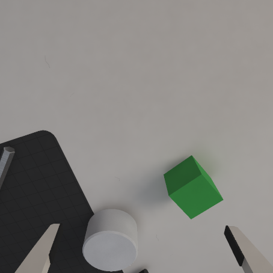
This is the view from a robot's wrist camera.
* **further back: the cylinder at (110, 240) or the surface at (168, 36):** cylinder at (110, 240)
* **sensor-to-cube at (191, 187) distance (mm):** 174
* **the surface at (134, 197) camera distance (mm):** 213
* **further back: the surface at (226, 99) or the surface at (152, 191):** surface at (152, 191)
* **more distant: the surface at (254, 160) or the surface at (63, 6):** surface at (254, 160)
